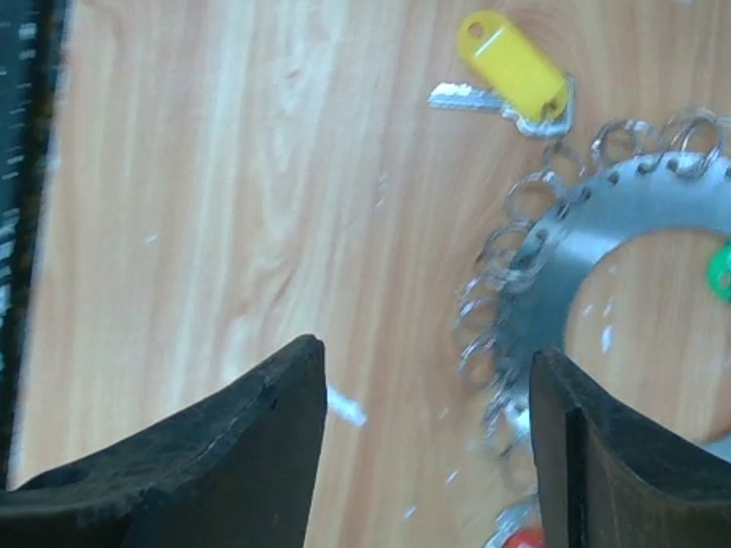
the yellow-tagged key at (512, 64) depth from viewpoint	244 mm
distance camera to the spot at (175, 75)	255 mm
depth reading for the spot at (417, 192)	253 mm
